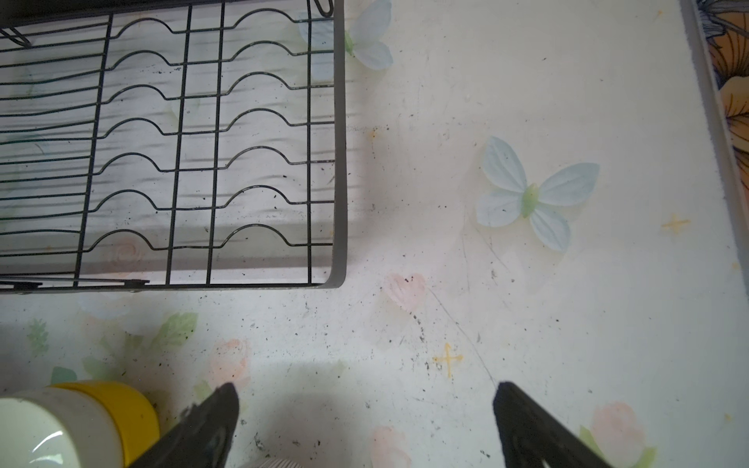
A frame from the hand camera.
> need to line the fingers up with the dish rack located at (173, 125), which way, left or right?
Left
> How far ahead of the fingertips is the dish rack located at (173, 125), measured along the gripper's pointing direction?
Roughly 23 cm
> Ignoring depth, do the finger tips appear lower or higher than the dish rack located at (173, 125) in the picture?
Lower
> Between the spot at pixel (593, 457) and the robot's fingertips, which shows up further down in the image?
The spot at pixel (593, 457)
